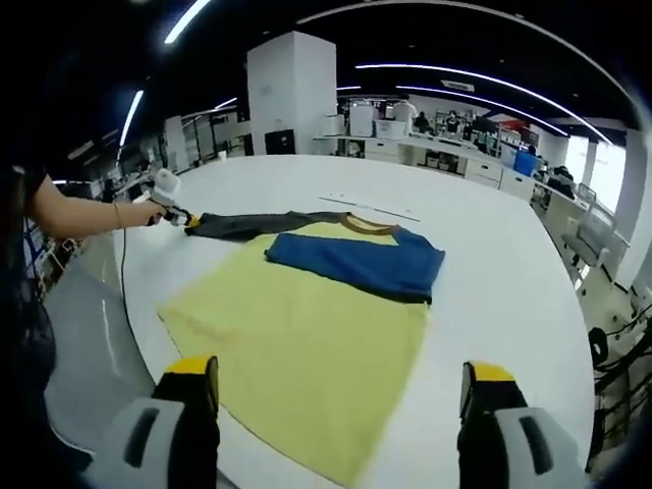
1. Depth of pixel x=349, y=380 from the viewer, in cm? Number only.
19.7
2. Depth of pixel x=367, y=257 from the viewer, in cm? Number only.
35.5
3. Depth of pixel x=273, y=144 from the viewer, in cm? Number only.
247.9
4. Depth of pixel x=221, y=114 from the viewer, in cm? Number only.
411.3
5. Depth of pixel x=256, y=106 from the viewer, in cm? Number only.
244.8
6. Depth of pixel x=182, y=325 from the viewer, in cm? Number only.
25.1
